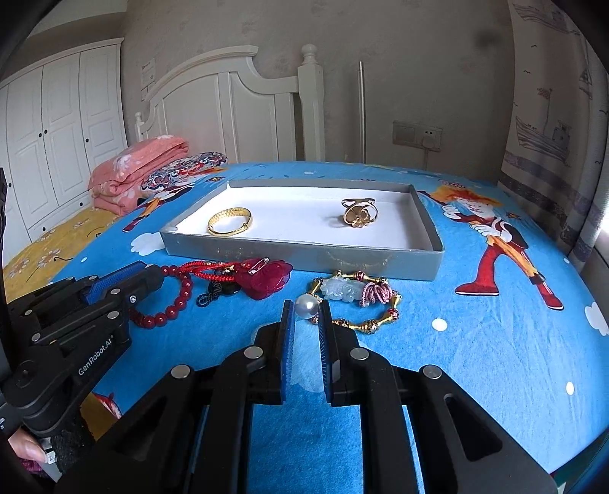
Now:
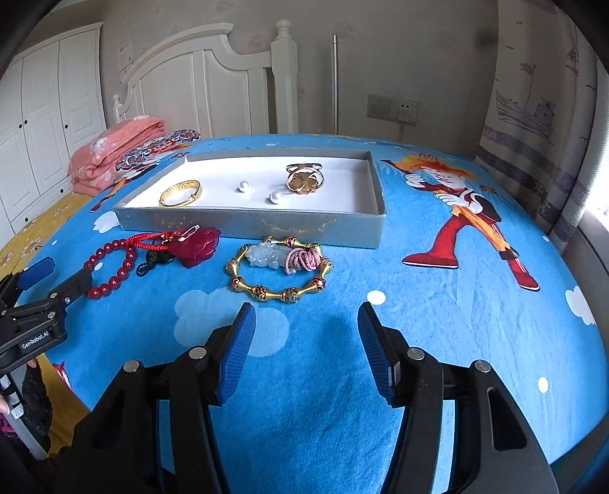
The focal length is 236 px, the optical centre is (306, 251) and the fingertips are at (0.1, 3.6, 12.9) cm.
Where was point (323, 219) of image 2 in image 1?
[387, 255]
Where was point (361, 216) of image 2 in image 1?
[423, 252]
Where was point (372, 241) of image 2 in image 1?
[430, 275]
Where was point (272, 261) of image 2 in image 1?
[348, 295]
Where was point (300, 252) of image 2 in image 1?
[375, 287]
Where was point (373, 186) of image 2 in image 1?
[422, 220]
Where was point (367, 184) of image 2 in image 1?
[413, 217]
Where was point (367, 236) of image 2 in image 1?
[426, 270]
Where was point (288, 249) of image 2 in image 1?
[362, 284]
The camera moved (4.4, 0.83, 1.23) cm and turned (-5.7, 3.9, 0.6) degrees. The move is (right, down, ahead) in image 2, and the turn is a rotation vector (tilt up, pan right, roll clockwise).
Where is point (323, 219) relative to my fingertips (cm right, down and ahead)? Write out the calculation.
Same point in image 1: (387, 255)
Lens distortion: too large to triangulate
Depth by eye: about 17.4 cm
Right of the camera = (x - centre x) * depth / focal length = (323 - 306) * 17.4 / 236 = 1.3 cm
Down from the camera = (y - centre y) * depth / focal length = (219 - 251) * 17.4 / 236 = -2.4 cm
Offset = (right, down, depth) - fingertips = (1.3, -2.4, 17.4) - (0.1, 3.6, 12.9) = (1.2, -6.0, 4.5) cm
Would closing now pinch that exact spot? no
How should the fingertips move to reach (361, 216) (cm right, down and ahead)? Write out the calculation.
Same point in image 1: (423, 252)
Lens distortion: too large to triangulate
Depth by eye: about 16.7 cm
Right of the camera = (x - centre x) * depth / focal length = (361 - 306) * 16.7 / 236 = 3.9 cm
Down from the camera = (y - centre y) * depth / focal length = (216 - 251) * 16.7 / 236 = -2.5 cm
Offset = (right, down, depth) - fingertips = (3.9, -2.5, 16.7) - (0.1, 3.6, 12.9) = (3.8, -6.1, 3.8) cm
Would closing now pinch that exact spot? no
